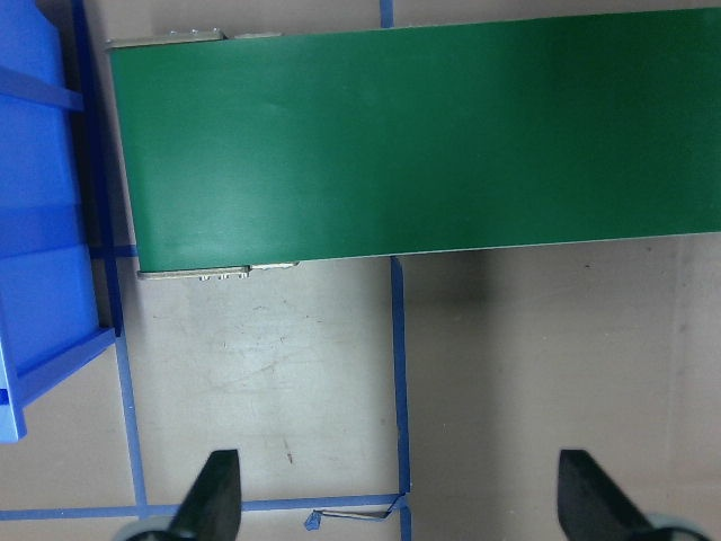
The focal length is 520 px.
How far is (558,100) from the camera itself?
1.151 feet

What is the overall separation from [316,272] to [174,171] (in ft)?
0.459

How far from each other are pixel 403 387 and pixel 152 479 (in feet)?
0.793

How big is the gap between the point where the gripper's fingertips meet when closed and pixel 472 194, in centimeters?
23.6

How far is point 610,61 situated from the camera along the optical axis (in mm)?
347

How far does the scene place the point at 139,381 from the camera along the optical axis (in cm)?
45.5

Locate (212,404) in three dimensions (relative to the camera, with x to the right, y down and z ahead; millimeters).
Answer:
(-133, 115, 459)

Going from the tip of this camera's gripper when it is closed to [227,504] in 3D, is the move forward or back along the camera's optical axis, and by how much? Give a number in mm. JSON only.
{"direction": "back", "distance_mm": 28}

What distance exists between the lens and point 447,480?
47.2 centimetres

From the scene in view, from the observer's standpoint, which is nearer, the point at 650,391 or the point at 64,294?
the point at 64,294

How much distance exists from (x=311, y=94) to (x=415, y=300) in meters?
0.189

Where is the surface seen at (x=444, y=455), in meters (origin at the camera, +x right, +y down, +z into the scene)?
(0.072, 0.164, 0.468)

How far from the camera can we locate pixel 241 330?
1.469 feet

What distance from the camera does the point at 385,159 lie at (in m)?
0.356

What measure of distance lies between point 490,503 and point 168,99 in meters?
0.427

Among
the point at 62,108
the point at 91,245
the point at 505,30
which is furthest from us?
the point at 91,245

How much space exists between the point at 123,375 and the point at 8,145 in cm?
21.0

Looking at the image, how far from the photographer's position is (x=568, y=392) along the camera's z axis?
45.9 cm

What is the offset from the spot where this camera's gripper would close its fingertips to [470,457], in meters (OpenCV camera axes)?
(0.083, 0.108, 0.308)

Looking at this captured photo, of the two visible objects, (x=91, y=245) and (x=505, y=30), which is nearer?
(x=505, y=30)

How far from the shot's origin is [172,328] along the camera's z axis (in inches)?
17.60

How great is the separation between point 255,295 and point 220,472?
1.047ft

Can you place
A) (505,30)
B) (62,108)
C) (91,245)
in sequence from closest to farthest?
(505,30), (62,108), (91,245)

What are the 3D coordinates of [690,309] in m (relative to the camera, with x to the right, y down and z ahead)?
(0.280, 0.031, 0.447)

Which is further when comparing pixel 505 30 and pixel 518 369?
pixel 518 369

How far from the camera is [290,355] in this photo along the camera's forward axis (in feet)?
1.482

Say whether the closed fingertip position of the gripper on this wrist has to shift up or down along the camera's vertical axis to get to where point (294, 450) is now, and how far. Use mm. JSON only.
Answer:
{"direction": "down", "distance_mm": 101}
